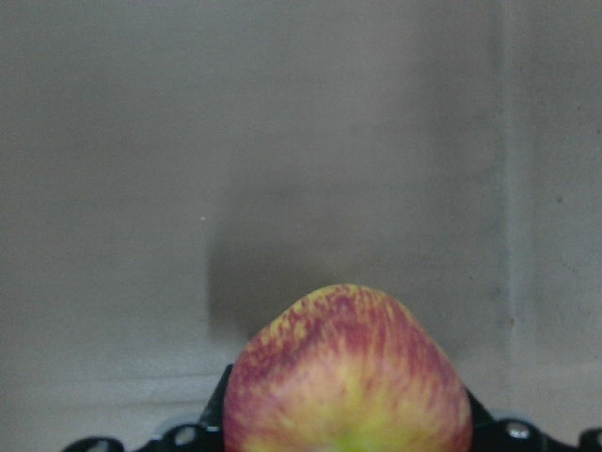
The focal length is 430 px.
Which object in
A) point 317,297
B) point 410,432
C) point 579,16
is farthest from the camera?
point 579,16

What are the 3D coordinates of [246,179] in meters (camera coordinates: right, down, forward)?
(-0.021, -0.015, 0.151)

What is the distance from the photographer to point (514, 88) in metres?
0.148

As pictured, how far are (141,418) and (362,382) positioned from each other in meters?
0.098

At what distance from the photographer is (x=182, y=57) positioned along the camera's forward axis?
0.148 meters

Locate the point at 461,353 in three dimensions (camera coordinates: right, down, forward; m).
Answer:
(0.055, 0.046, 0.154)

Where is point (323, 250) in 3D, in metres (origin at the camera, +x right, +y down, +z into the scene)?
(0.006, 0.009, 0.152)

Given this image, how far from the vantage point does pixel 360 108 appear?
14.9 centimetres

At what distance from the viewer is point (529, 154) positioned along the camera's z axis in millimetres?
150

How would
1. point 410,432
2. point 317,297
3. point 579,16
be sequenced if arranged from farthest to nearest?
point 579,16 > point 317,297 > point 410,432

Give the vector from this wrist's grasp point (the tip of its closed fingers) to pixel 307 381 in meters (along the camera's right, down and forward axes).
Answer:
(-0.011, -0.023, -0.058)

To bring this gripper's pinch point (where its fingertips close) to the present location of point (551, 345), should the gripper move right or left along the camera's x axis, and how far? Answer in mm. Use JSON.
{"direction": "right", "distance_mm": 76}

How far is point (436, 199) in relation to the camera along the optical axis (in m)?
0.151

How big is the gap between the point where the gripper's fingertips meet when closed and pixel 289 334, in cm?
5.6

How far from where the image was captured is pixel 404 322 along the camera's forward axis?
0.118m

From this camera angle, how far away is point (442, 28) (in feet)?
0.482

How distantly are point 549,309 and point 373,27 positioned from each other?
11.6cm

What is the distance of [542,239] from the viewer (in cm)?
15.2

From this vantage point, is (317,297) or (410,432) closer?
(410,432)

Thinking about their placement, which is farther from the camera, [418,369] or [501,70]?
[501,70]

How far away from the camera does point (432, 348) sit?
0.375 ft

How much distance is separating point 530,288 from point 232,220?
0.107 meters

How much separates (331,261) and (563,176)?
86mm

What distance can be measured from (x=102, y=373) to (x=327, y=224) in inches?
3.81

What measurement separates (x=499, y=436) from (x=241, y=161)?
11.1cm

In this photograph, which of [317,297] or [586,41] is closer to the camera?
[317,297]
